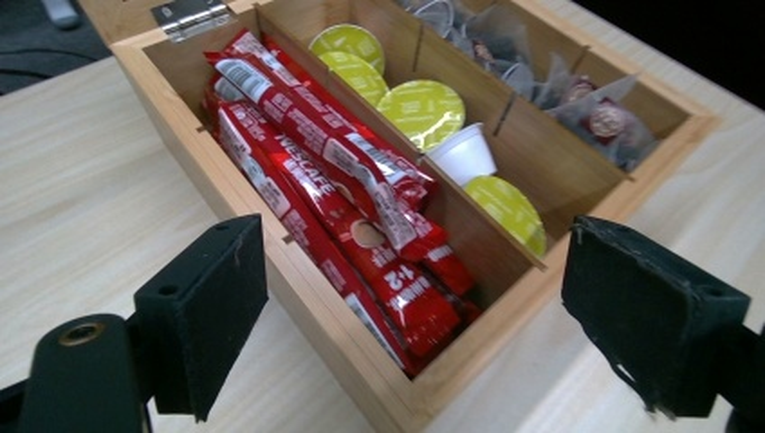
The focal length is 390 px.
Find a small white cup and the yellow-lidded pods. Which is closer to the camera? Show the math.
Small white cup: at (462, 154), depth ~ 20.6 cm
Yellow-lidded pods: at (419, 110), depth ~ 23.2 cm
Depths: 20.6 < 23.2
Closer to the camera: small white cup
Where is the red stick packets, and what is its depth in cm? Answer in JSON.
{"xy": [334, 193], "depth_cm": 17.2}
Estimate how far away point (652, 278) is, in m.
0.071
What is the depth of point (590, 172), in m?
0.194
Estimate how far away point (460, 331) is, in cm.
16.5
